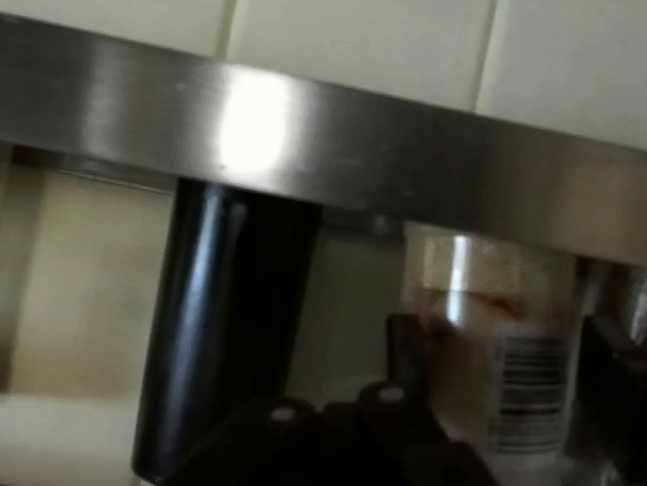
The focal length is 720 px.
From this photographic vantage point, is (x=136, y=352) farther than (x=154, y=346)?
Yes

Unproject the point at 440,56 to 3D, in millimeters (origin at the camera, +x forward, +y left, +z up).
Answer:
(240, -39, 61)

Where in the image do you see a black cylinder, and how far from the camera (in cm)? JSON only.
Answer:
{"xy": [223, 328], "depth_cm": 18.7}

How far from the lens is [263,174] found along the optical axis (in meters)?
0.150

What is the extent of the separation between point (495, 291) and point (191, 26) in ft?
0.450

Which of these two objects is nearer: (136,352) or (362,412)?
(362,412)

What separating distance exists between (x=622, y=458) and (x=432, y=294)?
0.054 metres

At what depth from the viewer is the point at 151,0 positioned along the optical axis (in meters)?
0.237

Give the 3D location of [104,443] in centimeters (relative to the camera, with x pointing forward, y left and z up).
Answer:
(23.6, 7.1, -6.6)

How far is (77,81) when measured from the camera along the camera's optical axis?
14.9cm

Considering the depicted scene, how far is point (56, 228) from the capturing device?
23.6 centimetres

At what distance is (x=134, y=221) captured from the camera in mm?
237

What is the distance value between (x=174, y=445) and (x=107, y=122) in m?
0.086

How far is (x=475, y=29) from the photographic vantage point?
0.240m

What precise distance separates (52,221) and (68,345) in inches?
1.57

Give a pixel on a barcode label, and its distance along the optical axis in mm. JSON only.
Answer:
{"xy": [530, 391], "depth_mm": 164}

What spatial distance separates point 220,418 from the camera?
0.615ft

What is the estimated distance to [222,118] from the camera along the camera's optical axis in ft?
0.492
